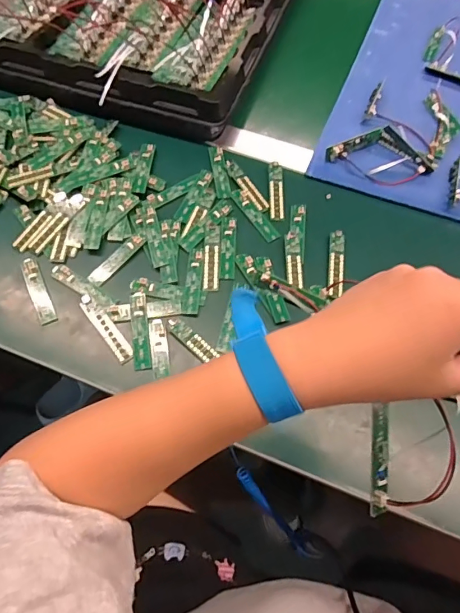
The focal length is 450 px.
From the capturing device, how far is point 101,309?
48.3 cm

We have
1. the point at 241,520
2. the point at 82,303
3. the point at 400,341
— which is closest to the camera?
the point at 400,341

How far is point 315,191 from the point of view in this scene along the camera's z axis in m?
0.56

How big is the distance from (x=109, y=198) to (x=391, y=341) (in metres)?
0.41

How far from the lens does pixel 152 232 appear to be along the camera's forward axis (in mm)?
522

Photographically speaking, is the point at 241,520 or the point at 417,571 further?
the point at 241,520

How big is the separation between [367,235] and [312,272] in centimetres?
11.8

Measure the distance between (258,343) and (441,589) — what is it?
17.18 inches

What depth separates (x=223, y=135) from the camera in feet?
1.98

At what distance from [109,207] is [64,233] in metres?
0.06

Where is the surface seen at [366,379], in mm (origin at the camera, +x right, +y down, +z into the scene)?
(67, 36, 222)

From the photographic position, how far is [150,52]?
0.60 m

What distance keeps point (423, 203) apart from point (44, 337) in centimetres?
47.2

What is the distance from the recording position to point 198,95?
1.818 feet

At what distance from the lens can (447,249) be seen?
1.839 feet

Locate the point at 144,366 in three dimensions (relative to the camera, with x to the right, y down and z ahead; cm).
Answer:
(-8.7, 6.1, 45.5)

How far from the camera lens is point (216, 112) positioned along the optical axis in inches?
22.10

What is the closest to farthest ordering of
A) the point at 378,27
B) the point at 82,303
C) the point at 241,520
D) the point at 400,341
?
the point at 400,341
the point at 82,303
the point at 241,520
the point at 378,27

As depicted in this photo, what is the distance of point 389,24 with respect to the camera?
0.71 meters

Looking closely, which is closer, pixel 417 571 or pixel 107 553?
pixel 107 553

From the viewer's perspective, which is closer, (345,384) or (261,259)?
(345,384)

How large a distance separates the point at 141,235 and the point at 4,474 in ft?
1.07

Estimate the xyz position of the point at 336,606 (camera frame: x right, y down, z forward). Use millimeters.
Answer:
(95, 268, 400)
